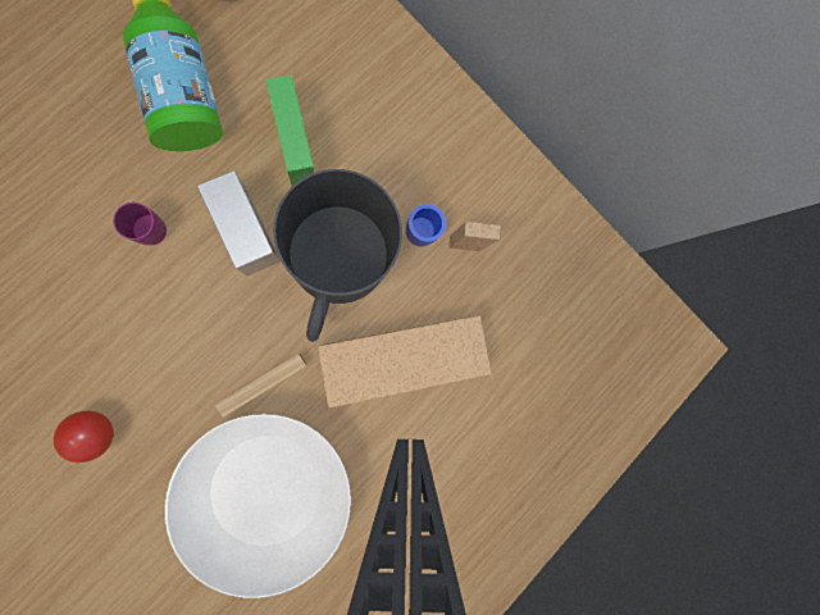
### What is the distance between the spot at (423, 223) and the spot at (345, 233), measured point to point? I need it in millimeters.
77 mm.

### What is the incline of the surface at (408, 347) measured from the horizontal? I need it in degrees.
0°.

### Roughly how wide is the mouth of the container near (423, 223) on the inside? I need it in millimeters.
27 mm.

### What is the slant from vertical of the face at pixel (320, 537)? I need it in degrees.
37°.

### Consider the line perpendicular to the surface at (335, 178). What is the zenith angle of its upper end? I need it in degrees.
90°.

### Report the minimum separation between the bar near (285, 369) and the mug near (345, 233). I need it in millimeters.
28 mm.

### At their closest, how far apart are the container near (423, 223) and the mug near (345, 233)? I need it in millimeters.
19 mm.

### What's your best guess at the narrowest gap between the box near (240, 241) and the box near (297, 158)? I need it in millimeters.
39 mm.

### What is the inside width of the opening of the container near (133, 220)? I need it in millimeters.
29 mm.

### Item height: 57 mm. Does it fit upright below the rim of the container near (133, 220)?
No.

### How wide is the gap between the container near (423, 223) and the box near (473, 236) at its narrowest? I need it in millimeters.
12 mm.

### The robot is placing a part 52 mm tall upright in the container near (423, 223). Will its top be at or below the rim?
No.

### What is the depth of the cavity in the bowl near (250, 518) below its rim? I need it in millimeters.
40 mm.

